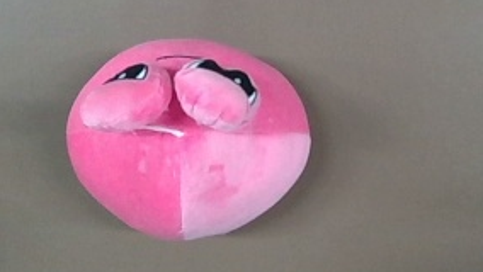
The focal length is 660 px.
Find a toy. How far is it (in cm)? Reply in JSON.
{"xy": [187, 135], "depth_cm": 44.3}
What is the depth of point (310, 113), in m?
0.58
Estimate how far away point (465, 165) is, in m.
0.58
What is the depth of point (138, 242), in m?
0.59
